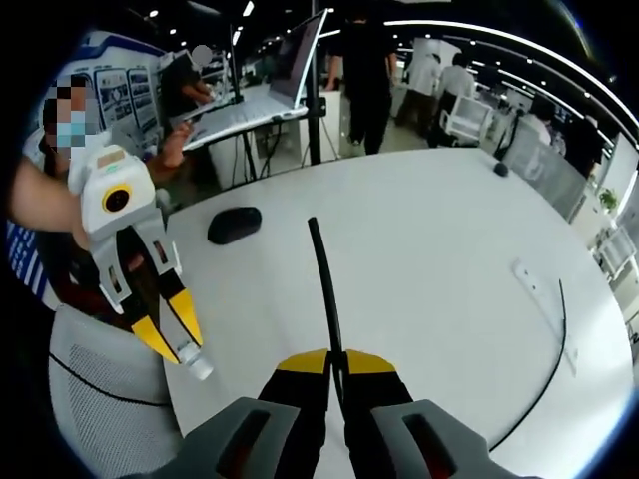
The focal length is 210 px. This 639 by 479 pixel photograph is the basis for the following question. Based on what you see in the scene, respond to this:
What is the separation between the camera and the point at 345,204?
39.0cm

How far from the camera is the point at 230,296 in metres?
0.260

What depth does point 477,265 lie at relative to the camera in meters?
0.299

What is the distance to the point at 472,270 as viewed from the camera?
11.50 inches

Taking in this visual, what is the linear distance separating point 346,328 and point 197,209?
377 mm

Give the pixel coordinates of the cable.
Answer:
[322, 270]

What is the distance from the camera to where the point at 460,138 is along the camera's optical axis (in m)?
2.014

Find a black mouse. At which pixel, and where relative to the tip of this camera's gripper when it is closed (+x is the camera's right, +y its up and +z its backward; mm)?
[235,225], offset (-152, 99, -186)

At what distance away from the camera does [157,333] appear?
115 millimetres

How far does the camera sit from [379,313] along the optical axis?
252 mm

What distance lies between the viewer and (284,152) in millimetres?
2057

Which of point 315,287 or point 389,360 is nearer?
point 389,360

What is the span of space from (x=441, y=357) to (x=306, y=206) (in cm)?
33.0

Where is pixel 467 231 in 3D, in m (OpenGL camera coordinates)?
(0.275, 0.034, -0.354)

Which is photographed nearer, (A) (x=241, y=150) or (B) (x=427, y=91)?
(A) (x=241, y=150)

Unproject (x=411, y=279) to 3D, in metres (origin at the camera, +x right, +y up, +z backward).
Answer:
(0.118, -0.045, -0.284)

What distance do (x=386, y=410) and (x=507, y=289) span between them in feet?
1.193

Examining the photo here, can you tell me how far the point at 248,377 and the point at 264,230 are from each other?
23.2 centimetres

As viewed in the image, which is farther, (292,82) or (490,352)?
(292,82)
